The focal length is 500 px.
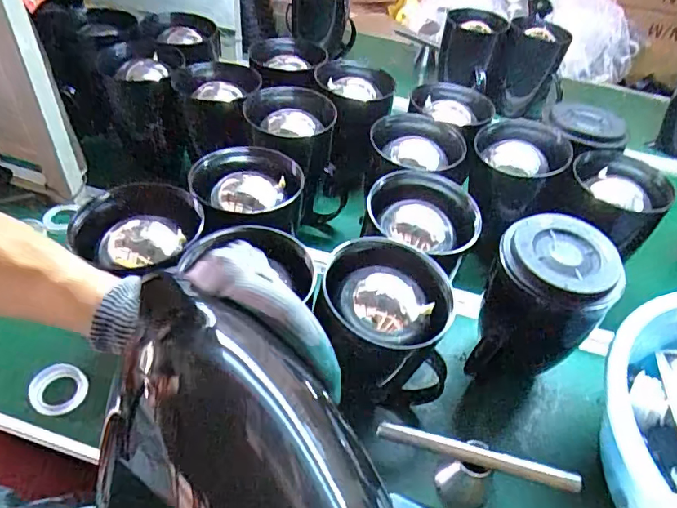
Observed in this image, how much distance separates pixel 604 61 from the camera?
5.251 feet

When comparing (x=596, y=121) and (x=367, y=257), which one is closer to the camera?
(x=367, y=257)

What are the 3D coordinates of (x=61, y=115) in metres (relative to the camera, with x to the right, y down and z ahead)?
(-0.380, -0.190, 0.694)

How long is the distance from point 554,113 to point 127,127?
679 millimetres

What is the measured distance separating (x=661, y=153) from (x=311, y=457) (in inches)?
44.75

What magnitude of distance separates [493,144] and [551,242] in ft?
0.813

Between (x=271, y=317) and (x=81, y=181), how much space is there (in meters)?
0.650

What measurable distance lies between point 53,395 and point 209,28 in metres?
0.697

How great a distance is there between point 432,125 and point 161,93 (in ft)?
1.336

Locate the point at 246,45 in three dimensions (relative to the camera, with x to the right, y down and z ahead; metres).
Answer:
(-0.222, -0.503, 1.210)

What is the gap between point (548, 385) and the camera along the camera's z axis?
2.068 feet

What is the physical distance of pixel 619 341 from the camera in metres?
0.534

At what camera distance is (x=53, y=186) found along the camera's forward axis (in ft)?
2.647

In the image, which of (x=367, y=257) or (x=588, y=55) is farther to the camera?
(x=588, y=55)

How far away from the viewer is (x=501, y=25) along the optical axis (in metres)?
1.021

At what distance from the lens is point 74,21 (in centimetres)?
84.6

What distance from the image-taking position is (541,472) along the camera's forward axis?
49.3 centimetres

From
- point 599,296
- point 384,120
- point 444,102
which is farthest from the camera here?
point 444,102

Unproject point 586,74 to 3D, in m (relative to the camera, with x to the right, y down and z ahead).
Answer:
(0.791, -0.571, 1.583)

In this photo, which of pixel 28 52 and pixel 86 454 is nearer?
pixel 86 454

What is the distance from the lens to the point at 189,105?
74.2cm

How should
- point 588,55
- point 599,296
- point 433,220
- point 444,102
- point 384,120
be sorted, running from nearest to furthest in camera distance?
point 599,296 → point 433,220 → point 384,120 → point 444,102 → point 588,55

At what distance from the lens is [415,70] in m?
1.376
